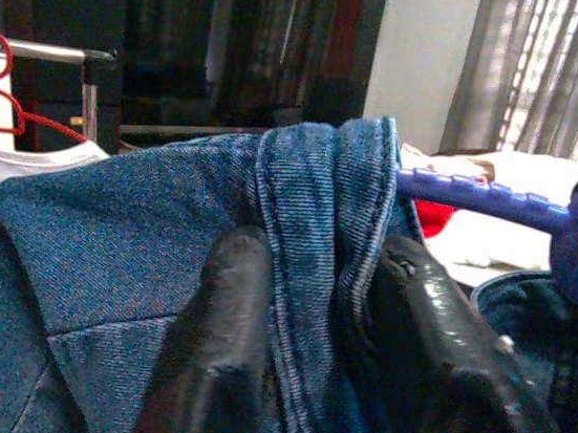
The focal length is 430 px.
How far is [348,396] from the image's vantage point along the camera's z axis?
0.301 ft

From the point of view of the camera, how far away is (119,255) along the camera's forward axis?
4.25 inches

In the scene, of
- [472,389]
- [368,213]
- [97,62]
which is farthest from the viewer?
[97,62]

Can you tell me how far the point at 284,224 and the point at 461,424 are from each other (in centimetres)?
5.1

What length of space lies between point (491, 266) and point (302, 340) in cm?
57.0

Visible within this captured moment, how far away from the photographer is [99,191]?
0.355ft

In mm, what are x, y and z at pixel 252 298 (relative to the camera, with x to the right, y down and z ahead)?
(-6, 14, 71)

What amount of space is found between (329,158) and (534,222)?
4.6cm

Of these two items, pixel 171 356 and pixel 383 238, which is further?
pixel 383 238

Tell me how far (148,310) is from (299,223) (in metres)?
0.045

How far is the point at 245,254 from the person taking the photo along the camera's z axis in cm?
8.3

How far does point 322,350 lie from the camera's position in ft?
0.305

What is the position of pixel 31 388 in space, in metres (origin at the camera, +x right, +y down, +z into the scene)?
(-0.069, 0.046, 0.114)

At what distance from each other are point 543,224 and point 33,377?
0.433 ft

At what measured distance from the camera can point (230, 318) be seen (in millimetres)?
66

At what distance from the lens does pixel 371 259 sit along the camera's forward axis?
0.283ft

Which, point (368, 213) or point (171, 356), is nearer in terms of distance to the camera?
point (171, 356)

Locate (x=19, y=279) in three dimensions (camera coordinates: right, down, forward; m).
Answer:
(-0.074, 0.017, 0.115)

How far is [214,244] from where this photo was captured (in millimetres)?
89

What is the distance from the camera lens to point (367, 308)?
86 mm

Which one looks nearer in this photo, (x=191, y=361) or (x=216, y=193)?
(x=191, y=361)

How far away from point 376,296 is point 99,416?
80 mm

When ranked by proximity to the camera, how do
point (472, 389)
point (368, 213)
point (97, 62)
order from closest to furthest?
point (472, 389) < point (368, 213) < point (97, 62)
